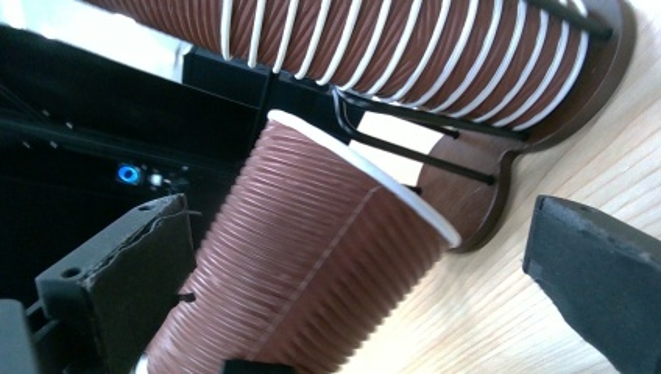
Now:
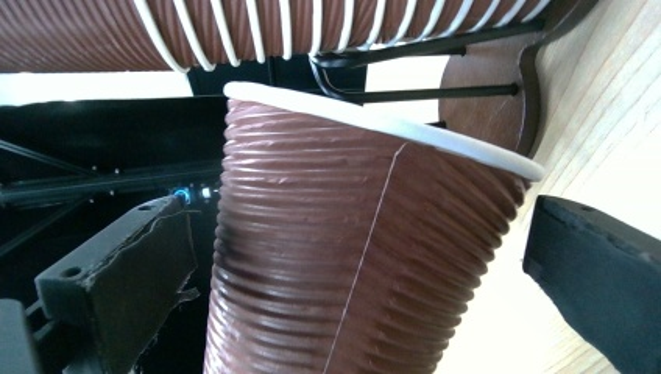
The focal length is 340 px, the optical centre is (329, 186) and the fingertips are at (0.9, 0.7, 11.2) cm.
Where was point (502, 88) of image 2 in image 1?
[481, 175]
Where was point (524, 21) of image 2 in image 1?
[515, 129]
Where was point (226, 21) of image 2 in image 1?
[291, 33]
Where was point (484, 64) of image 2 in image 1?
[470, 151]
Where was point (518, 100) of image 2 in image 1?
[491, 190]
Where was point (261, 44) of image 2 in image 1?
[308, 64]
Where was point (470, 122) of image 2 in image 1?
[443, 196]
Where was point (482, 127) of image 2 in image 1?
[453, 203]
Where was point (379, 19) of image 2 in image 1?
[411, 83]
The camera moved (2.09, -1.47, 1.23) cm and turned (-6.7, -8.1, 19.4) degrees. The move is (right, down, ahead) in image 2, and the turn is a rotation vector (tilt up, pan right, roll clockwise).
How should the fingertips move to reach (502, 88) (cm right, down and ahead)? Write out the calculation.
Match in image 1: (481, 175)
Lens distortion: small
Without the rotation = (481, 175) rotated by (6.7, 8.1, -19.4) degrees = (525, 69)
Parallax in x = 525 - 502 = 23 px
Pixels from centre = 525 - 329 = 196 px
Depth = (focal length * move right - pixels from centre * move ahead) / parallax = (340 * 2.09 - 196 * 1.23) / 23 = (710.6 - 241.08) / 23 = 469.52 / 23 = 20.4 cm
Right of the camera: about 10.5 cm
Down from the camera: about -6.0 cm
From the fingertips = (right, down, depth) - fingertips = (10.5, -6.0, 20.4) - (0.9, 0.7, 11.2) = (9.6, -6.7, 9.2) cm
Between the fingers? no
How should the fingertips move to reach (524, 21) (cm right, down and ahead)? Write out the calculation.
Match in image 1: (515, 129)
Lens distortion: small
Without the rotation = (515, 129) rotated by (6.7, 8.1, -19.4) degrees = (550, 4)
Parallax in x = 550 - 524 = 26 px
Pixels from centre = 550 - 329 = 221 px
Depth = (focal length * move right - pixels from centre * move ahead) / parallax = (340 * 2.09 - 221 * 1.23) / 26 = (710.6 - 271.83) / 26 = 438.77 / 26 = 16.9 cm
Right of the camera = (x - centre x) * depth / focal length = (524 - 329) * 16.9 / 340 = 9.7 cm
Down from the camera = (y - centre y) * depth / focal length = (21 - 186) * 16.9 / 340 = -8.2 cm
From the fingertips = (right, down, depth) - fingertips = (9.7, -8.2, 16.9) - (0.9, 0.7, 11.2) = (8.8, -8.9, 5.7) cm
Between the fingers? no
